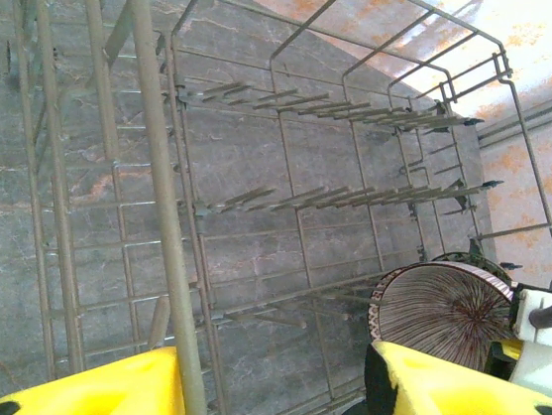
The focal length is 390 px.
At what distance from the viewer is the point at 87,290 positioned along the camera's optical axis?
0.290m

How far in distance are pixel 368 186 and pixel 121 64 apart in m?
0.324

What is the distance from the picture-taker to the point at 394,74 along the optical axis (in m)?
0.624

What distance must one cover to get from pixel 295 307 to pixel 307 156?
177 millimetres

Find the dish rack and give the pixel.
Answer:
(168, 179)

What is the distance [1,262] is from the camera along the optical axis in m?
0.263

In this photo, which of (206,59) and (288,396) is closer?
(288,396)

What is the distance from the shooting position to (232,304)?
1.173 ft

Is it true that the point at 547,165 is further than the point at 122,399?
Yes

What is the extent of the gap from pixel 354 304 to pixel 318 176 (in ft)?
0.509

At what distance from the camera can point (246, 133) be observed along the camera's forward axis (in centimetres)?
41.9

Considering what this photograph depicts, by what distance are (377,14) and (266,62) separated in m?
0.175

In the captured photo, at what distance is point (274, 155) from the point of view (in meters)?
0.434

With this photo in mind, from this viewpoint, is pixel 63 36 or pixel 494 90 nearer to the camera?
pixel 63 36

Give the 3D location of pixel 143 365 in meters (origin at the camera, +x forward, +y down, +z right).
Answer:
(0.078, 0.032, -0.027)

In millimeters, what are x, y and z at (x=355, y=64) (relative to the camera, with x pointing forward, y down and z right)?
(572, -208, 115)

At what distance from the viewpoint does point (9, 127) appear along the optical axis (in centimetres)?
28.8

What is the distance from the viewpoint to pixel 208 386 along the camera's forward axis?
12.71 inches
